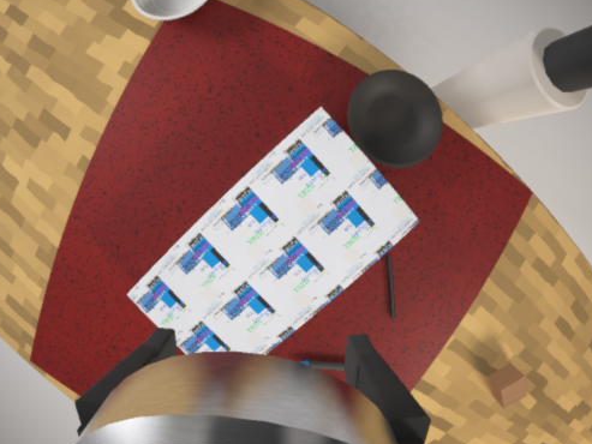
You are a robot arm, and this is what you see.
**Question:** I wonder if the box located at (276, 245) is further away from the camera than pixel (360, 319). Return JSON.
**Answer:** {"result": false}

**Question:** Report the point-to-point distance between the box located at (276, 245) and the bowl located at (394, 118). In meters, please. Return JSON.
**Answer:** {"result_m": 0.149}

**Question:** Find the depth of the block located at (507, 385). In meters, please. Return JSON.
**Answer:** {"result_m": 0.307}

